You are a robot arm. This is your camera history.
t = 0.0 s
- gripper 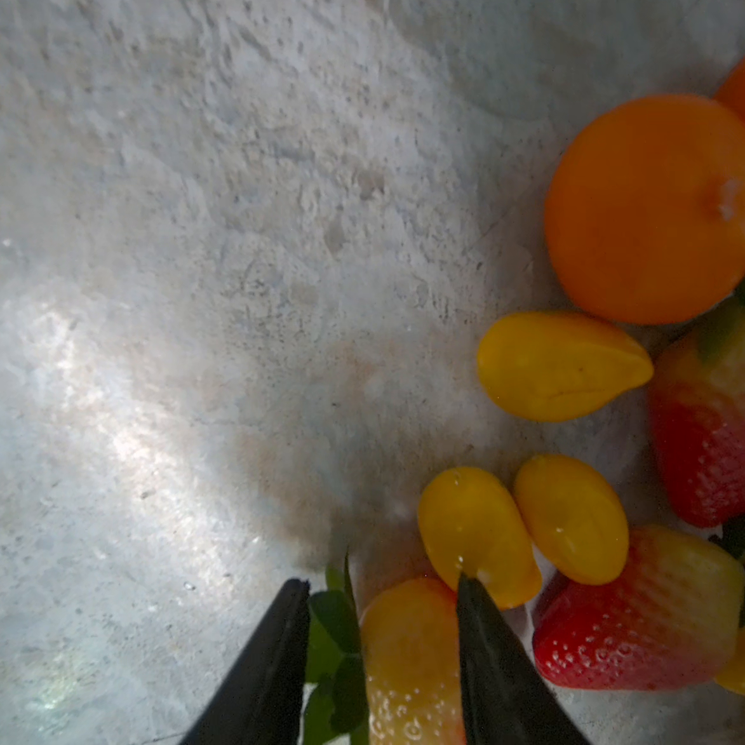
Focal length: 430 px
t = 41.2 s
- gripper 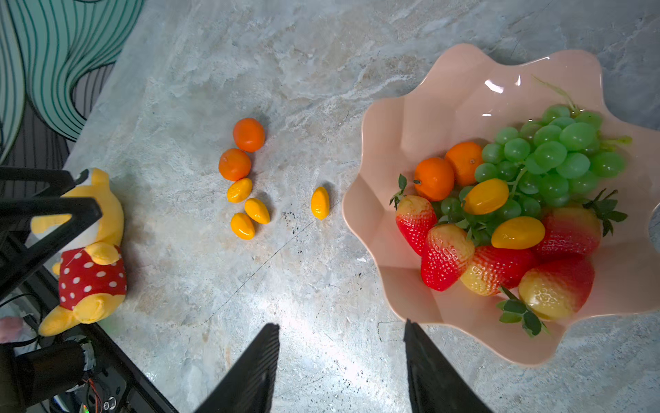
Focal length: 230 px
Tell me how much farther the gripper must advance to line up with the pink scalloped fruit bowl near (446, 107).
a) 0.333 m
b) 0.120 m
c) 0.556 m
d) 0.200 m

d

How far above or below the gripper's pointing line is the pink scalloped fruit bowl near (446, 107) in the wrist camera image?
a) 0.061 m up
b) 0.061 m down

a

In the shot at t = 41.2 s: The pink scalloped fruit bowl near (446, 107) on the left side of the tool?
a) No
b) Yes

a

